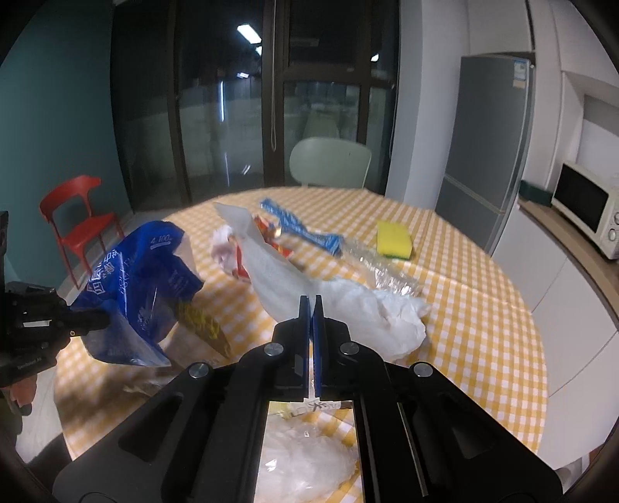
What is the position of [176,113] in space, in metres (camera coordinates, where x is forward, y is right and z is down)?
(1.540, -1.107, -1.117)

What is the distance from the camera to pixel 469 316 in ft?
0.895

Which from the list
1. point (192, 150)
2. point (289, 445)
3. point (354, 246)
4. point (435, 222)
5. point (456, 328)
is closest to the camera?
point (289, 445)

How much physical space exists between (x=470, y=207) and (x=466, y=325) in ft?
3.493

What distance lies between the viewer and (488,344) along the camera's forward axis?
0.229m

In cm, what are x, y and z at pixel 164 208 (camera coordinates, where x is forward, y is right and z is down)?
(204.5, -144.7, -38.9)

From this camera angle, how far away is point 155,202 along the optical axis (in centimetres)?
205.5

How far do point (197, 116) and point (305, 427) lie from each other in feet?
6.975

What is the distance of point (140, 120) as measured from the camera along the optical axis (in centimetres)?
153.9

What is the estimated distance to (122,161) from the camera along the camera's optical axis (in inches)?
66.90

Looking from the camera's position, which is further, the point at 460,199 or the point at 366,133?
the point at 366,133

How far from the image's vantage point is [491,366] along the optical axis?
0.202 metres

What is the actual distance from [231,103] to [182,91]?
1.593 ft

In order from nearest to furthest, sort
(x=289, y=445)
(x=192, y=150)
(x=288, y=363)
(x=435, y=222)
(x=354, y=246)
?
(x=288, y=363) < (x=289, y=445) < (x=354, y=246) < (x=435, y=222) < (x=192, y=150)

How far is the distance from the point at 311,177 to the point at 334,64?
1016mm

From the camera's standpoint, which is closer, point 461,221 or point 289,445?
point 289,445

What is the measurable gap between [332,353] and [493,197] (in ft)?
3.958

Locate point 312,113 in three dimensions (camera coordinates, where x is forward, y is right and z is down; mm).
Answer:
(1644, 28, -1041)

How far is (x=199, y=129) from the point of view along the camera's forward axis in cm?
168.3

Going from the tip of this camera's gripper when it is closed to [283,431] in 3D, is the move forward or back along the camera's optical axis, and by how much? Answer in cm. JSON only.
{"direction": "forward", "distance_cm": 3.8}

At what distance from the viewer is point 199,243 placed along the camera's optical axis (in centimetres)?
39.8

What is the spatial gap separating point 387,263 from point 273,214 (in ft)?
0.812

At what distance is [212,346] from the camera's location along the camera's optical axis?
0.741 ft

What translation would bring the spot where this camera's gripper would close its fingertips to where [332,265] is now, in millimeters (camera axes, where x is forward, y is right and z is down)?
(232, 35, -9)

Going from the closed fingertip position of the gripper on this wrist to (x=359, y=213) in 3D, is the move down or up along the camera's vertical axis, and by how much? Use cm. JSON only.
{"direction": "up", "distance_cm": 11.2}

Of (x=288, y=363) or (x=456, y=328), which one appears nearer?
(x=288, y=363)

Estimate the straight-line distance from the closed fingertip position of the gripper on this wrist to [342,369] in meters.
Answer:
0.055
